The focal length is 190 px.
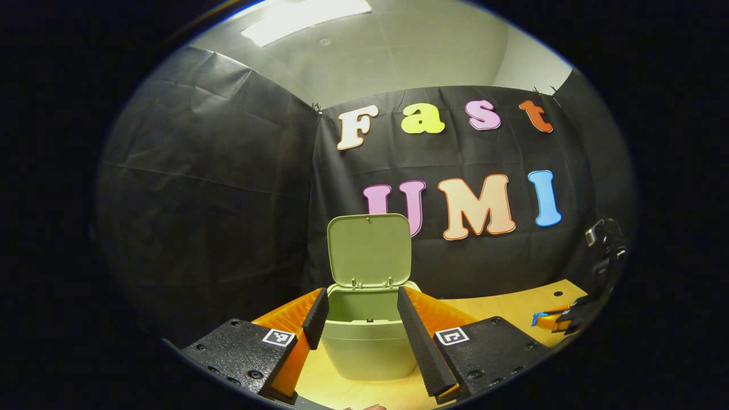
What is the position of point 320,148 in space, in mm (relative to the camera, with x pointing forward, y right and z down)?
(1017, -266, -399)

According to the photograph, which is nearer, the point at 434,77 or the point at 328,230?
the point at 328,230

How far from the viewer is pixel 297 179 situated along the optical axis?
87.4 cm

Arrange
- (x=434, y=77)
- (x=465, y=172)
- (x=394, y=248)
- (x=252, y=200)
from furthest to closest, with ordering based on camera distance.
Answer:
(x=434, y=77) → (x=465, y=172) → (x=252, y=200) → (x=394, y=248)

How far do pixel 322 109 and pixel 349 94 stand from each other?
225 millimetres

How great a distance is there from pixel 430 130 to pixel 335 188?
0.61 m

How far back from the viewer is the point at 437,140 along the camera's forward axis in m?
0.76

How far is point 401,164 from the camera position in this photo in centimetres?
82.0

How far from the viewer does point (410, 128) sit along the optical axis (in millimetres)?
824

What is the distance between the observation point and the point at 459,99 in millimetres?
710

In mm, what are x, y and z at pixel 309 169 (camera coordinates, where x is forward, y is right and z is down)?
(977, -314, -244)

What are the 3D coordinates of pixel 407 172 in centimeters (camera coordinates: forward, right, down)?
(80.4, 20.0, -18.2)

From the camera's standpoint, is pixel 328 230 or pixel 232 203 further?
pixel 232 203

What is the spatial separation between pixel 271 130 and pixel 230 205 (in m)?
0.42

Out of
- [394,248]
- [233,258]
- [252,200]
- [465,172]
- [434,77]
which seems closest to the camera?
[394,248]

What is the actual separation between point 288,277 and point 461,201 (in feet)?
2.91

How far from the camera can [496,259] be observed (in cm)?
60.6

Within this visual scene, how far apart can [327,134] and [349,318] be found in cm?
105.4

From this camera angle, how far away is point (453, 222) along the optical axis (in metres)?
0.70

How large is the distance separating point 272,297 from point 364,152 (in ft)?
3.01

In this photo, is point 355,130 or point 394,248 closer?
point 394,248

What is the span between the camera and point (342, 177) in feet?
3.11

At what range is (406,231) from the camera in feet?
1.25
